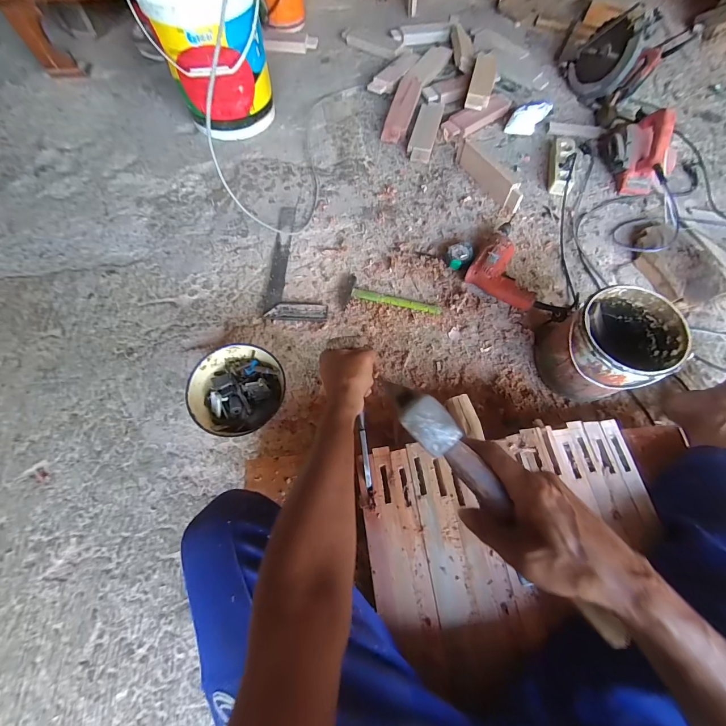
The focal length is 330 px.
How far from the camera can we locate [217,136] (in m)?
1.03

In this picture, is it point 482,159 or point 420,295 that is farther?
point 482,159

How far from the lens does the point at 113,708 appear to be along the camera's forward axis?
0.50m

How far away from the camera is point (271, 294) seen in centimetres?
80.4

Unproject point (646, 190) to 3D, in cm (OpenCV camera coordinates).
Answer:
(78.1, -47.4, 90.0)

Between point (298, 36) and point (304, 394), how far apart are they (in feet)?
4.93

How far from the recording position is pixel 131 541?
598mm

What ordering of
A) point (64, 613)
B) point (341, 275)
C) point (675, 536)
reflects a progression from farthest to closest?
1. point (341, 275)
2. point (64, 613)
3. point (675, 536)

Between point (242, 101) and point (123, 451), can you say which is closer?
point (123, 451)

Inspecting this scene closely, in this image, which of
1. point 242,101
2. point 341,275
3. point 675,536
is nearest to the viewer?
point 675,536

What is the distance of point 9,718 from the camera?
494mm

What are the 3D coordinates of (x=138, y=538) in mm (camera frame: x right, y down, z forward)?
(-413, 322, 599)

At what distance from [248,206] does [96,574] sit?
0.90 meters

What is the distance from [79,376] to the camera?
719 millimetres

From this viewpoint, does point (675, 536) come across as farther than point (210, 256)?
No

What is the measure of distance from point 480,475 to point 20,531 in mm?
823

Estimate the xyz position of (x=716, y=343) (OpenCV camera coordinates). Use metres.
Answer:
(0.842, -0.045, 0.779)

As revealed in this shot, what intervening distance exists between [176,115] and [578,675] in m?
1.67

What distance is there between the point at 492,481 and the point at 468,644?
1.091 feet

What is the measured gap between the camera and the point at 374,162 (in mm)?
1004

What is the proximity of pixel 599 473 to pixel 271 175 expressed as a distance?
1.08 metres

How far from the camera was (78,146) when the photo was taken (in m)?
1.03

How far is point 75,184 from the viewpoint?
963mm
